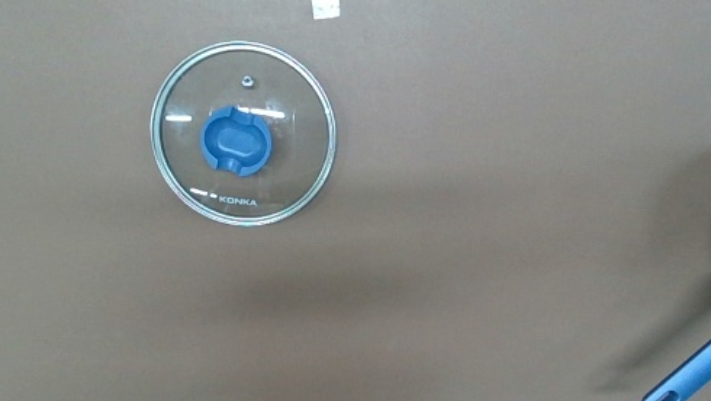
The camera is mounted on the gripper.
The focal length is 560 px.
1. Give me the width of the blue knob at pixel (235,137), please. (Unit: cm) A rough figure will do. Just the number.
6
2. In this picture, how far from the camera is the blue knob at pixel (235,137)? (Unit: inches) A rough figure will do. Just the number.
20
